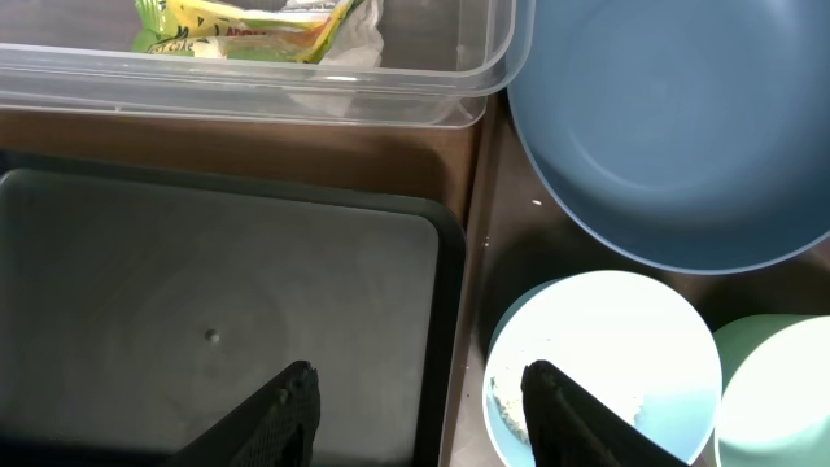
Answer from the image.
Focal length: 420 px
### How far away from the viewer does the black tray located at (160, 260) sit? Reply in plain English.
The picture puts the black tray located at (160, 260) at a depth of 9.4 in.

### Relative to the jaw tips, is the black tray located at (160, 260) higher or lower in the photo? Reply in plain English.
In the photo, the black tray located at (160, 260) appears higher than the jaw tips.

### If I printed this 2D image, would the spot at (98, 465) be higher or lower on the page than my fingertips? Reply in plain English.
In the 2D image, the spot at (98, 465) appears lower than the fingertips.

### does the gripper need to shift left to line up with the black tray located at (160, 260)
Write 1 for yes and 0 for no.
1

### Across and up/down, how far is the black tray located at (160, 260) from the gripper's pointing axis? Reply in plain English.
In the gripper's frame, pointing the fingers straight at the black tray located at (160, 260) calls for a shift of 5.8 in to the left and 1.8 in down.

